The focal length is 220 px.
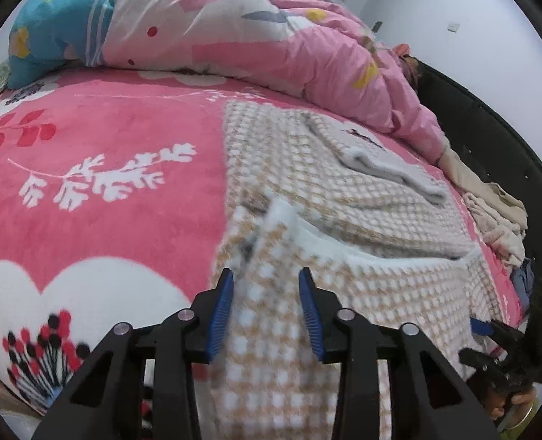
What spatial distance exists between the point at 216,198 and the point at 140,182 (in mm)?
66

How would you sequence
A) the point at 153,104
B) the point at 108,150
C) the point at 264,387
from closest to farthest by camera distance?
the point at 264,387 < the point at 108,150 < the point at 153,104

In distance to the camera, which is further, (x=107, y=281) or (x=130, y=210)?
(x=130, y=210)

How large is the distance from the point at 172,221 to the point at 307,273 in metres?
0.100

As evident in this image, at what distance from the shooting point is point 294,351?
0.107 meters

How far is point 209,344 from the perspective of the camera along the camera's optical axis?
0.065 metres

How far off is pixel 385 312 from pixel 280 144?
16.8cm

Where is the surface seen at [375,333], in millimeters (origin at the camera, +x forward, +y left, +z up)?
(66, -38, -41)

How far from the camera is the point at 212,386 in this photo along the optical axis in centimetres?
8.8

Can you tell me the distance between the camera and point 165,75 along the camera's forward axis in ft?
1.094

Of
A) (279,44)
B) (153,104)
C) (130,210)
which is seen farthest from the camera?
(279,44)

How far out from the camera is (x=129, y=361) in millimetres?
51

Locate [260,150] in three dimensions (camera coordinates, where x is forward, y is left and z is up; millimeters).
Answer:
(180, 9, 59)

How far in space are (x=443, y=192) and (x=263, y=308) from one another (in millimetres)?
352

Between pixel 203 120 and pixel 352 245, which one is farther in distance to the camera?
pixel 203 120

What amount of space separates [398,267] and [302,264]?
9.7cm

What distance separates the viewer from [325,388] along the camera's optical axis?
0.318ft

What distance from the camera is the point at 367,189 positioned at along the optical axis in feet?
0.687

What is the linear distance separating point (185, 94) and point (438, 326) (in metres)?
0.444

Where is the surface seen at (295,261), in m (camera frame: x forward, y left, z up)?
(0.139, -0.016, -0.027)

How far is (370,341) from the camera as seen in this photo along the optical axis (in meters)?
0.062

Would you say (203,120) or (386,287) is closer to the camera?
(386,287)

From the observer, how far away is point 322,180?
192mm
